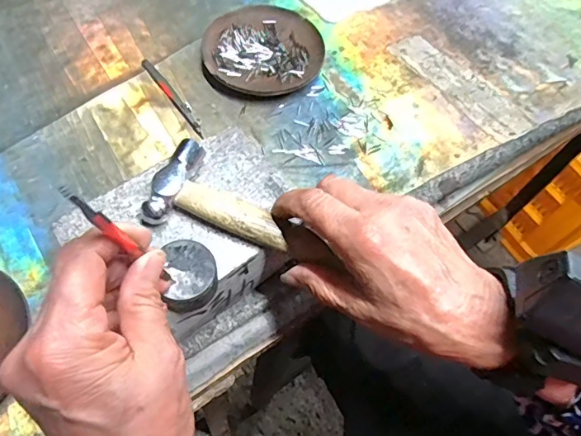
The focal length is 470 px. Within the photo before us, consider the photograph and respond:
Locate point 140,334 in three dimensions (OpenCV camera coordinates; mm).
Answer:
(-65, 50, 200)

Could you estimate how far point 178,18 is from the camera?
48.3cm

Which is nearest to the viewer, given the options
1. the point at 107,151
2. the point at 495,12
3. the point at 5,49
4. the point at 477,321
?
the point at 477,321

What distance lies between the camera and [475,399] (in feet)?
1.205

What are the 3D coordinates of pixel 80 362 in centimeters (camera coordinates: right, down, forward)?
(-7.8, 5.3, 17.0)

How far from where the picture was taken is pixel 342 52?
0.477 m

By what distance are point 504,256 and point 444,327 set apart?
906mm

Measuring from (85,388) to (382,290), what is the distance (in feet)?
0.459

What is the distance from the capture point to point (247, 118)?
1.400ft

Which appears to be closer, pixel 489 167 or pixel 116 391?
pixel 116 391

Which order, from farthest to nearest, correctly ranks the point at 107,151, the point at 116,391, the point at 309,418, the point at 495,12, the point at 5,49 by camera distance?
the point at 309,418 → the point at 495,12 → the point at 5,49 → the point at 107,151 → the point at 116,391

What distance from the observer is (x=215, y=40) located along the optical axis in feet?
1.493

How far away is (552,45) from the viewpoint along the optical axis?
512 mm

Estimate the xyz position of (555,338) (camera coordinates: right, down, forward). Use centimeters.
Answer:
(10.9, 5.0, 20.5)

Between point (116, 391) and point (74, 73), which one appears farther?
point (74, 73)

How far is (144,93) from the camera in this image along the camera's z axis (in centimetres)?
42.3

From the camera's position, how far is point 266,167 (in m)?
0.328

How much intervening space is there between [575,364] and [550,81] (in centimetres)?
36.5

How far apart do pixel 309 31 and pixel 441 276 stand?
0.322 meters

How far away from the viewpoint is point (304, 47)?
465 mm

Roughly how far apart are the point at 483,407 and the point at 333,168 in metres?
0.216

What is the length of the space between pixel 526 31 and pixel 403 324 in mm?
426

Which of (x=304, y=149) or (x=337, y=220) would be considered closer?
(x=337, y=220)
